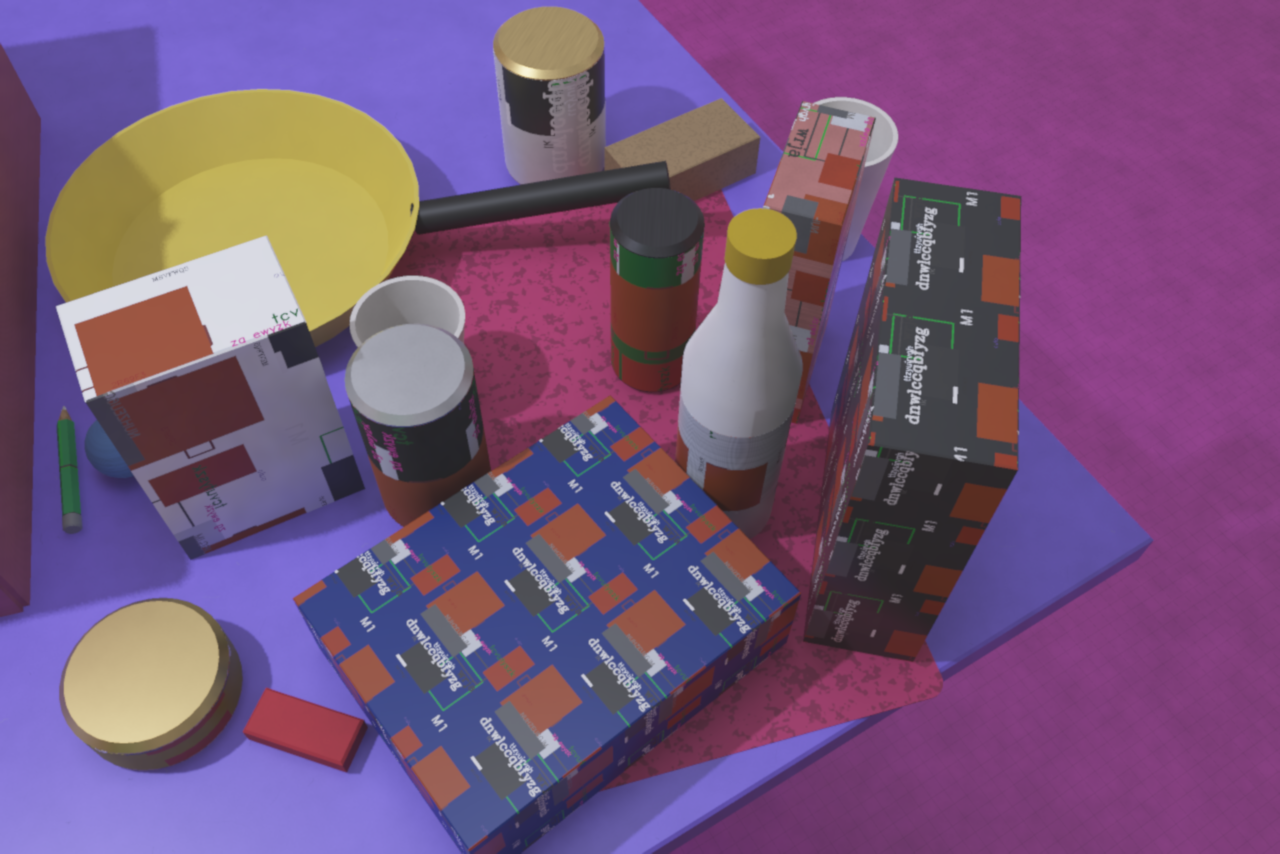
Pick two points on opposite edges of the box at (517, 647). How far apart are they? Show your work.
Real span ≈ 20.6 cm
Opposite edges: (384, 740), (719, 509)
Span in the image = √((719 - 384)² + (740 - 509)²) = 407 px
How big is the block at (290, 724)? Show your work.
Real span ≈ 5.9 cm
Opposite edges: (253, 712), (358, 747)
Span in the image = √((358 - 253)² + (747 - 712)²) = 111 px
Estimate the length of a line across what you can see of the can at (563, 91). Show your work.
Real span ≈ 7.2 cm
Opposite edges: (498, 98), (604, 87)
Span in the image = √((604 - 498)² + (98 - 87)²) = 107 px
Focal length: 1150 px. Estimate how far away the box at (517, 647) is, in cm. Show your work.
Depth = focal length · real span / span in the image = 1150 · 20.6 / 407 = 58.2 cm
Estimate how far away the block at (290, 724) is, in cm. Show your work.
Depth = focal length · real span / span in the image = 1150 · 5.9 / 111 = 61.1 cm
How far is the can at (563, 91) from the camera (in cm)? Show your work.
Depth = focal length · real span / span in the image = 1150 · 7.2 / 107 = 77.4 cm
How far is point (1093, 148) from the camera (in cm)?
212.2
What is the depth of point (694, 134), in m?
0.82
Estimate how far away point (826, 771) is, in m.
1.47
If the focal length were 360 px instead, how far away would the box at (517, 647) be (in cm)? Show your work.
Depth = focal length · real span / span in the image = 360 · 20.6 / 407 = 18.2 cm
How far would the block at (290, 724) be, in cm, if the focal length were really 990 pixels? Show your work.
Depth = focal length · real span / span in the image = 990 · 5.9 / 111 = 52.6 cm
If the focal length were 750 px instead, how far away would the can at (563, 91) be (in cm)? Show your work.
Depth = focal length · real span / span in the image = 750 · 7.2 / 107 = 50.5 cm
